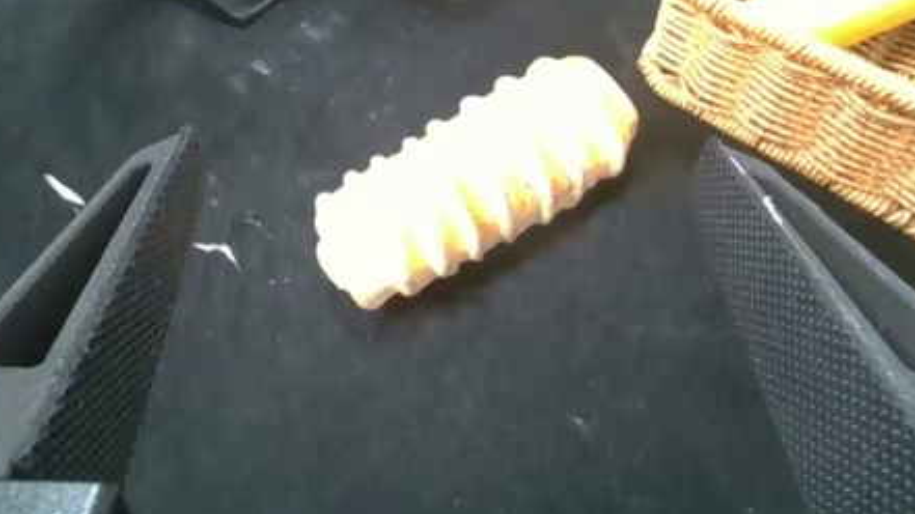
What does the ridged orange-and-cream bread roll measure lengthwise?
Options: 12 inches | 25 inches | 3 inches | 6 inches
6 inches
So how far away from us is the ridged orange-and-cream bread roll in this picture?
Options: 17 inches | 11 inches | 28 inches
11 inches
